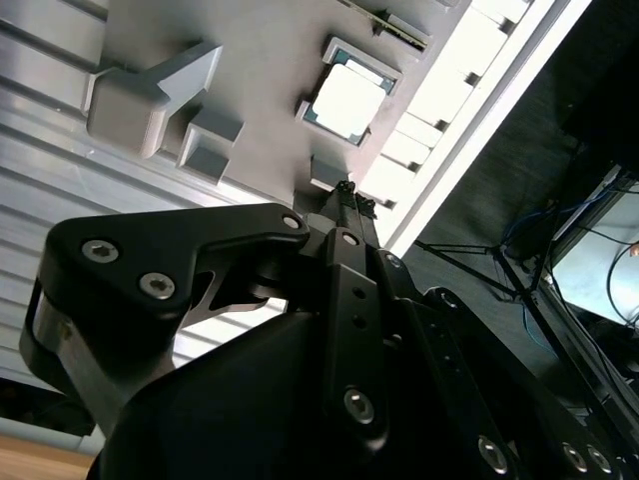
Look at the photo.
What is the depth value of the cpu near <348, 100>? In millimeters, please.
Maybe 284 millimeters.
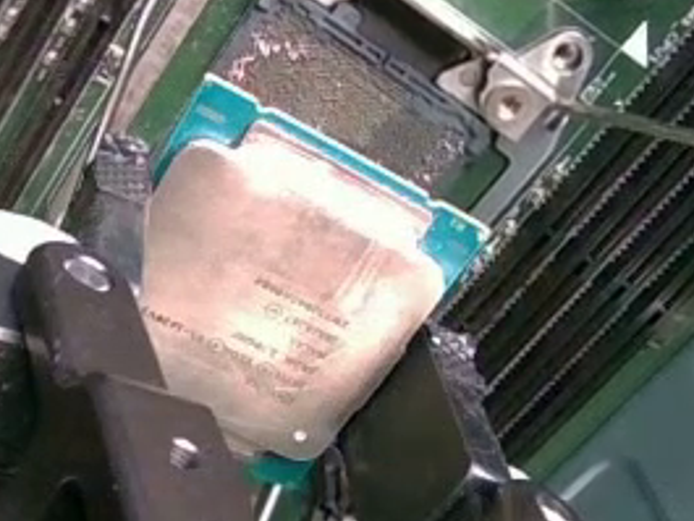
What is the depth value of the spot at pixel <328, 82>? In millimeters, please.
Maybe 198 millimeters.
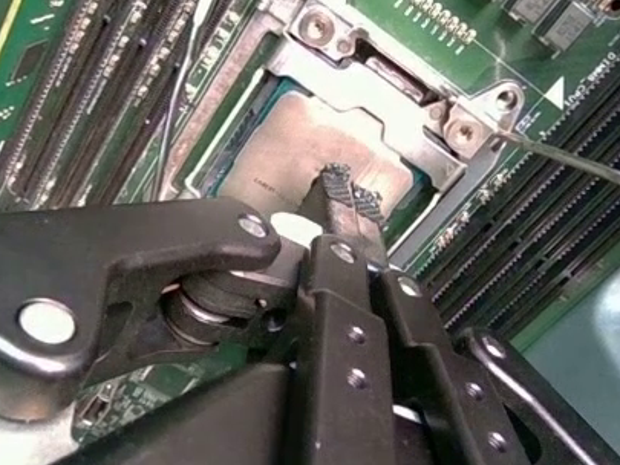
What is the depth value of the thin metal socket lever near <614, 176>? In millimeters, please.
Maybe 117 millimeters.
